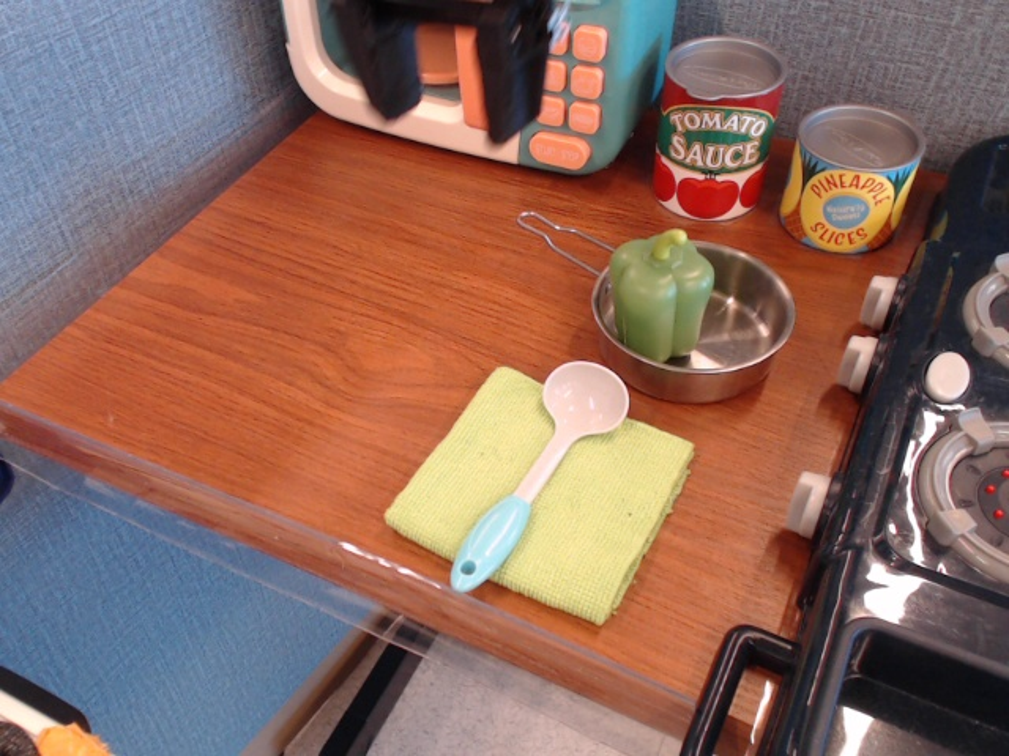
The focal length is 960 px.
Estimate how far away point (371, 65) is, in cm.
36.0
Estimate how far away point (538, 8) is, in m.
0.317
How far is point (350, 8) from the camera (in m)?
0.347
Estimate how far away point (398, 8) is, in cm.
34.7
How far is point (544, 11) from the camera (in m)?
0.314
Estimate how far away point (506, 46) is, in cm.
31.8
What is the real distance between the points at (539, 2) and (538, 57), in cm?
3.1
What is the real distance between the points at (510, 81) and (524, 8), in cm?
2.4
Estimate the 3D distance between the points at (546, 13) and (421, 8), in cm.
5.3
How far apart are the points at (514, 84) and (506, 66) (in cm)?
0.7
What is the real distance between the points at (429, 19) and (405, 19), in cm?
1.1
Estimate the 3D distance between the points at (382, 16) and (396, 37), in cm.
1.5
